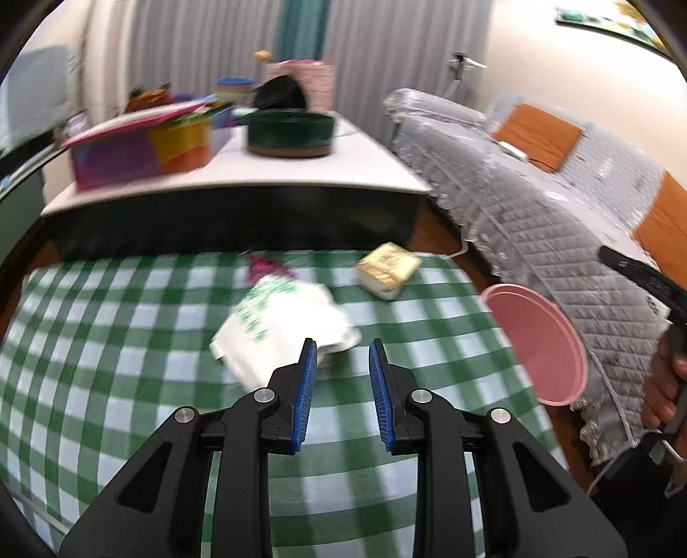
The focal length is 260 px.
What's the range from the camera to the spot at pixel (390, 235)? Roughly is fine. Somewhere near 36 centimetres.
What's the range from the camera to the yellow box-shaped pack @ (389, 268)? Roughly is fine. Somewhere near 30 centimetres.
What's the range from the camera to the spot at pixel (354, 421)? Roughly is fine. Somewhere near 19 centimetres.
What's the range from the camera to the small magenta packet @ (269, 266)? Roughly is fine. Somewhere near 26 centimetres.
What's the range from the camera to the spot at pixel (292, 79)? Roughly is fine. Somewhere near 53 centimetres.
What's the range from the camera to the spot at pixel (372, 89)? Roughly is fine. Somewhere near 167 centimetres.
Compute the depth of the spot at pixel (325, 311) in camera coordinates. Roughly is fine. Looks like 23 centimetres.
